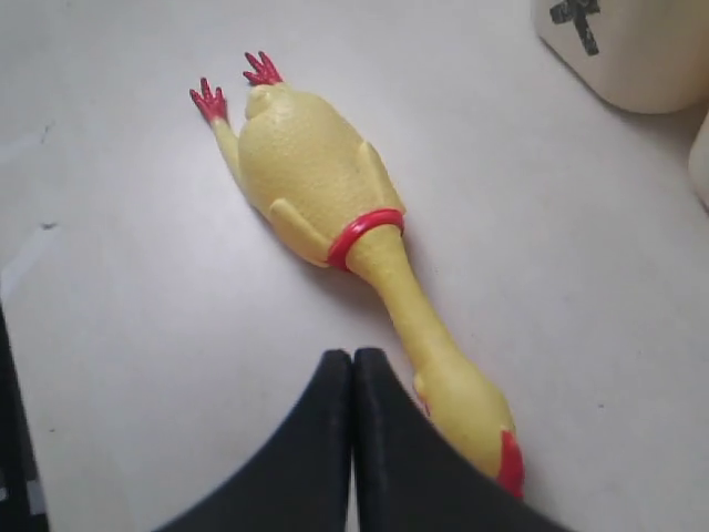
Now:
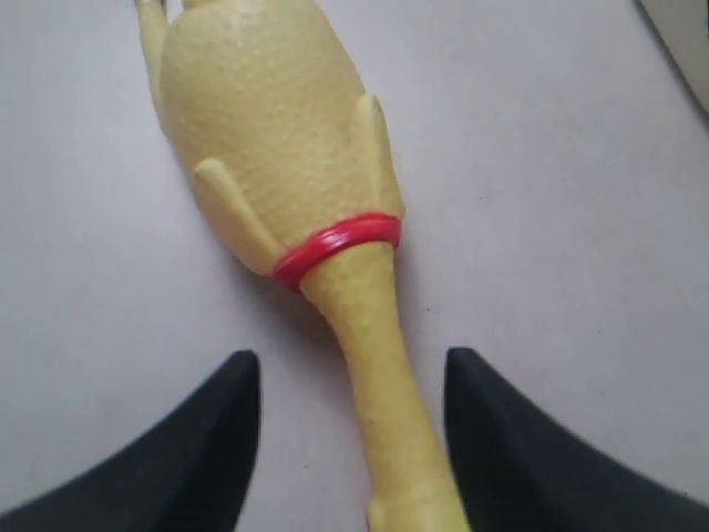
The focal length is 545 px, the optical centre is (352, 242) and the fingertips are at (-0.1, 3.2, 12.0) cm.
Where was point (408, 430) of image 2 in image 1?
[426, 326]
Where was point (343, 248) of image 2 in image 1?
[365, 231]
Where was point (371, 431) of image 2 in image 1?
[404, 331]
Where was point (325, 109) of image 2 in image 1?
[339, 155]
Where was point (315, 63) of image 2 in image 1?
[328, 131]
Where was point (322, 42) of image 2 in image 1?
[330, 118]
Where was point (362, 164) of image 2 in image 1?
[368, 182]
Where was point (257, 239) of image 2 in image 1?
[314, 239]
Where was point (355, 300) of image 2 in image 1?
[379, 259]
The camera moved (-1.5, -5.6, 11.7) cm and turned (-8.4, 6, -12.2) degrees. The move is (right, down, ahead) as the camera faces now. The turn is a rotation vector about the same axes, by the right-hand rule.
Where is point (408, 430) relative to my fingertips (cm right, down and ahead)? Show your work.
Same point in image 1: (426, 326)
Lens distortion: small
With the camera's turn undone = (426, 326) rotated by (8.4, -6, 12.2) degrees = (358, 253)
Disparity in y = 253 - 430 = -177 px
Pixels from centre = 253 - 242 = 11 px
Depth = (focal length * move down - pixels from centre * move ahead) / disparity = (545 * (-5.6) - 11 * 11.7) / (-177) = (-3052 - 128.7) / (-177) = -3180.7 / (-177) = 18.0 cm
Right of the camera = (x - centre x) * depth / focal length = (408 - 352) * 18.0 / 545 = 1.8 cm
Down from the camera = (y - centre y) * depth / focal length = (430 - 242) * 18.0 / 545 = 6.2 cm
Offset = (right, down, depth) - fingertips = (1.8, 6.2, 18.0) - (-0.1, 3.2, 12.0) = (1.9, 3.0, 6.0) cm
If I closed now, would that point be between the fingertips? no
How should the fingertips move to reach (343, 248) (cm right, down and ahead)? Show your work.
Same point in image 1: (365, 231)
Lens distortion: small
With the camera's turn undone = (365, 231) rotated by (8.4, -6, 12.2) degrees = (319, 148)
Disparity in y = 148 - 248 = -100 px
Pixels from centre = 148 - 242 = -94 px
Depth = (focal length * move down - pixels from centre * move ahead) / disparity = (545 * (-5.6) - (-94) * 11.7) / (-100) = (-3052 - (-1099.8)) / (-100) = -1952.2 / (-100) = 19.5 cm
Right of the camera = (x - centre x) * depth / focal length = (343 - 352) * 19.5 / 545 = -0.3 cm
Down from the camera = (y - centre y) * depth / focal length = (248 - 242) * 19.5 / 545 = 0.2 cm
Offset = (right, down, depth) - fingertips = (-0.3, 0.2, 19.5) - (-0.1, 3.2, 12.0) = (-0.2, -3.0, 7.5) cm
If I closed now, would that point be between the fingertips? no
